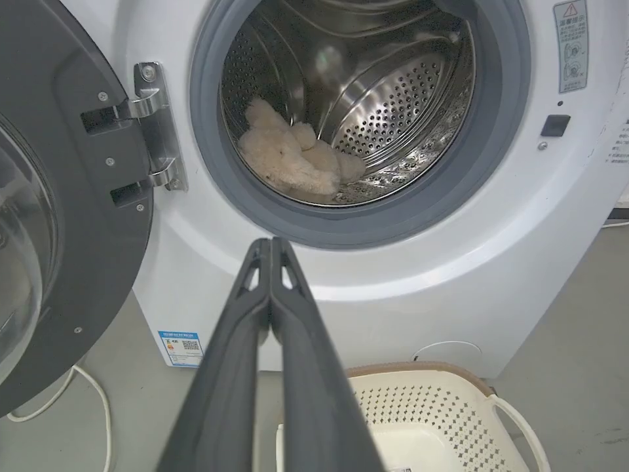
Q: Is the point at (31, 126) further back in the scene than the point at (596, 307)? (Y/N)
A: N
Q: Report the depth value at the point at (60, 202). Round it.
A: 26 cm
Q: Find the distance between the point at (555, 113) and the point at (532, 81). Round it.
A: 4 cm
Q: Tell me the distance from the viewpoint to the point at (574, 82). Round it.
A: 32 cm
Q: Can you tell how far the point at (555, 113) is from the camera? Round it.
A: 34 cm
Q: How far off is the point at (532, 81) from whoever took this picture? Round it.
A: 32 cm
